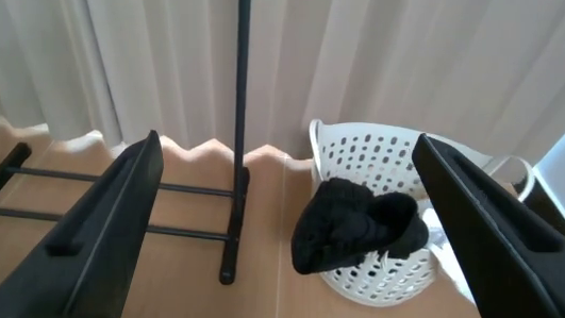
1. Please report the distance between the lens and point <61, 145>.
1176 millimetres
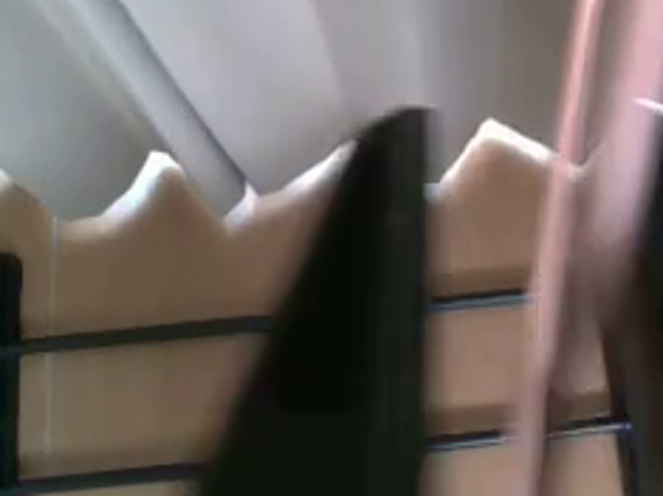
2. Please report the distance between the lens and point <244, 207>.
1220 millimetres
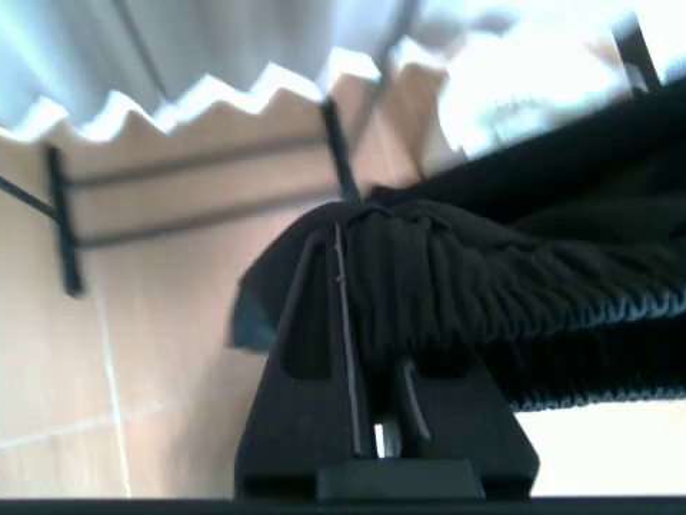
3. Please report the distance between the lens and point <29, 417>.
1079 millimetres
